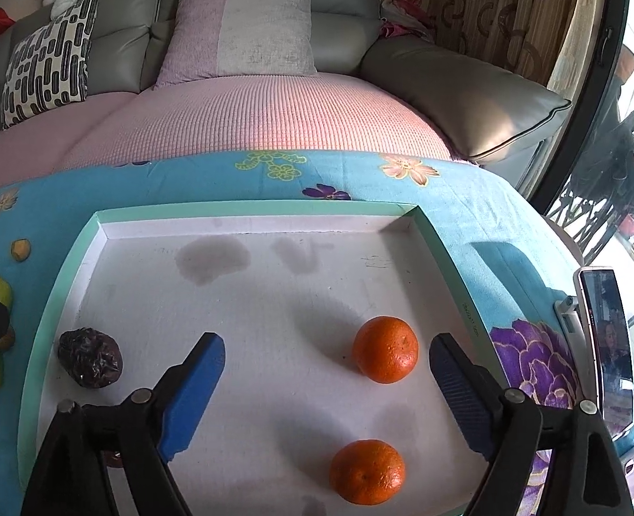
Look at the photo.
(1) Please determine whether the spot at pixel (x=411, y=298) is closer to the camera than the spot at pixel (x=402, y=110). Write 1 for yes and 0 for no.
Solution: 1
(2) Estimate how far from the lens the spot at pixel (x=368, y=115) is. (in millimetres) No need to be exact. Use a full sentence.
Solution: Judging by eye, the spot at pixel (x=368, y=115) is 455 mm from the camera.
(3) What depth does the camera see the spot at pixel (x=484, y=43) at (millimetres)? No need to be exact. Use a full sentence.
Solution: The depth at the spot at pixel (x=484, y=43) is 652 mm.
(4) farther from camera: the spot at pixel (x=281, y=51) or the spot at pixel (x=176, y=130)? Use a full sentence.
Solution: Of the spot at pixel (x=281, y=51) and the spot at pixel (x=176, y=130), the one with the larger depth is the spot at pixel (x=281, y=51).
